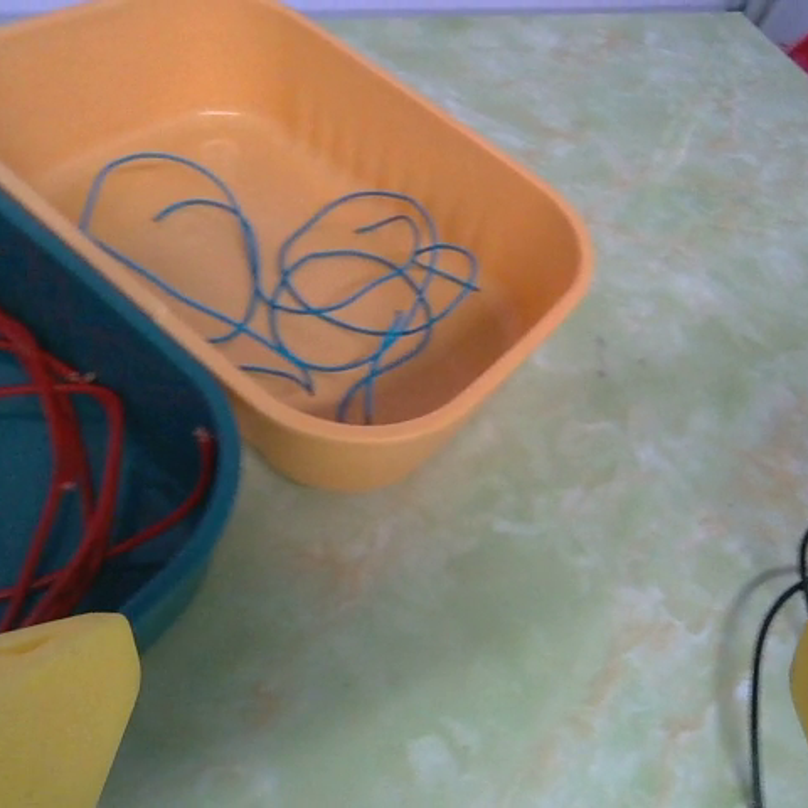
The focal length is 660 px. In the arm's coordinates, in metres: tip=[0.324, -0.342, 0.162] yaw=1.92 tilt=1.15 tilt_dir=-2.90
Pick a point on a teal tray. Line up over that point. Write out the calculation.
Teal tray: pixel (217, 492)
Spot straight below the gripper: (355, 756)
Error right in the picture ≈ -0.050 m
Error up in the picture ≈ 0.052 m
Picture right, in the arm's axes = (cos(yaw), sin(yaw)) = (cos(1.92), sin(1.92)) = (-0.342, 0.940)
Picture up, in the arm's axes = (-sin(yaw), cos(yaw)) = (-0.940, -0.342)
Move = error right × picture right + error up × picture up = -0.050 × (-0.342, 0.940) + 0.052 × (-0.940, -0.342) = (-0.032, -0.065) m
Target = tip + move = (0.324, -0.342) + (-0.032, -0.065) = (0.292, -0.407) m
Distance to move = √((-0.032)² + (-0.065)²) = 0.072 m
Already lined up (within 0.02 m)? 0.072 ≥ 0.02, so no
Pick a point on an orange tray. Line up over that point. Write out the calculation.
Orange tray: pixel (558, 271)
Spot straight below the gripper: (355, 756)
Error right in the picture ≈ 0.059 m
Error up in the picture ≈ 0.176 m
Picture right, in the arm's axes = (cos(yaw), sin(yaw)) = (cos(1.92), sin(1.92)) = (-0.342, 0.940)
Picture up, in the arm's axes = (-sin(yaw), cos(yaw)) = (-0.940, -0.342)
Move = error right × picture right + error up × picture up = 0.059 × (-0.342, 0.940) + 0.176 × (-0.940, -0.342) = (-0.186, -0.005) m
Target = tip + move = (0.324, -0.342) + (-0.186, -0.005) = (0.138, -0.347) m
Distance to move = √((-0.186)² + (-0.005)²) = 0.186 m
Already lined up (within 0.02 m)? 0.186 ≥ 0.02, so no
